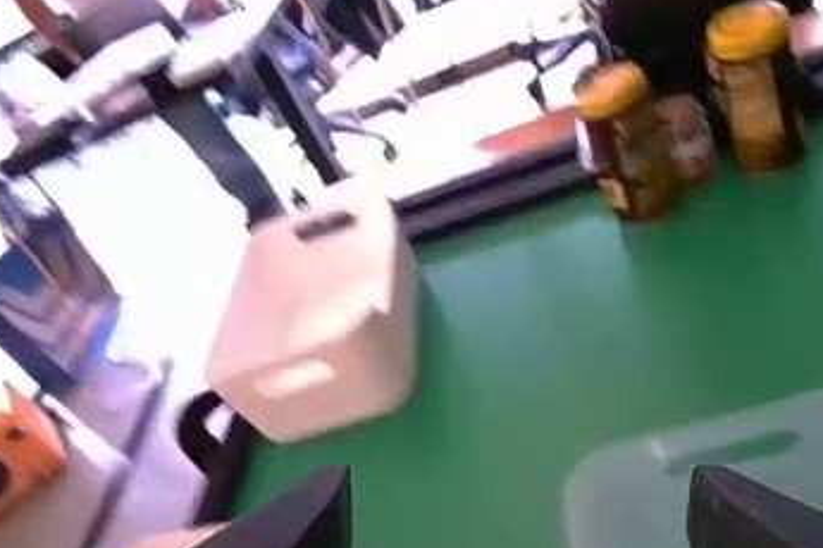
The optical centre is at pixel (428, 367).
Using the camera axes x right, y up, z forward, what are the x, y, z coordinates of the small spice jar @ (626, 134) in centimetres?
(13.7, 16.3, 53.8)

